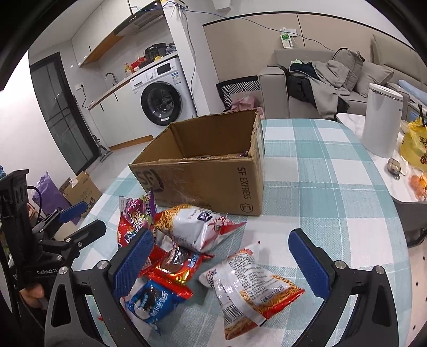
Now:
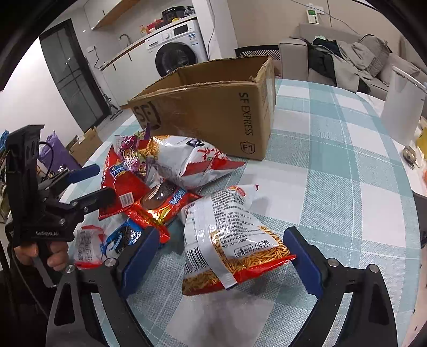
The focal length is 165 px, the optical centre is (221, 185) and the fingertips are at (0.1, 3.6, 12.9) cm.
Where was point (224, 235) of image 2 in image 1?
[250, 291]
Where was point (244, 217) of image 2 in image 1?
[259, 273]
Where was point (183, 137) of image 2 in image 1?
[191, 208]
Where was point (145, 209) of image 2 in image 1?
[166, 272]
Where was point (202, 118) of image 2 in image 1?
[204, 187]
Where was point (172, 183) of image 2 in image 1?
[186, 248]
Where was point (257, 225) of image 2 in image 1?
[269, 275]
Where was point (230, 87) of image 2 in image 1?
[229, 163]
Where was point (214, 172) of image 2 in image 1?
[222, 236]
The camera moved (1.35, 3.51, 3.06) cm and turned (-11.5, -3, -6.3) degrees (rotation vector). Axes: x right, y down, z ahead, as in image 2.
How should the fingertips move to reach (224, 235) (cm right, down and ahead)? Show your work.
Same point in image 1: (250, 291)
Lens distortion: too large to triangulate
Estimated depth ≈ 9.9 cm
Right of the camera = (x − centre x) × depth / focal length = (224 − 221) × 9.9 / 165 = 0.2 cm
Down from the camera = (y − centre y) × depth / focal length = (235 − 185) × 9.9 / 165 = 3.0 cm
Offset = (right, down, depth) − fingertips = (0.2, 3.0, 9.9) − (0.1, 3.6, 12.9) = (0.1, -0.6, -3.0) cm
Would the fingertips close on that exact spot? maybe
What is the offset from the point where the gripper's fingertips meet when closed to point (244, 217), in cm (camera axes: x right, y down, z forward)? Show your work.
Same point in image 1: (259, 273)
Lens distortion: too large to triangulate
Estimated depth ≈ 11.2 cm
Right of the camera = (x − centre x) × depth / focal length = (244 − 221) × 11.2 / 165 = 1.6 cm
Down from the camera = (y − centre y) × depth / focal length = (217 − 185) × 11.2 / 165 = 2.2 cm
Offset = (right, down, depth) − fingertips = (1.6, 2.2, 11.2) − (0.1, 3.6, 12.9) = (1.5, -1.4, -1.7) cm
Would the fingertips close on that exact spot? maybe
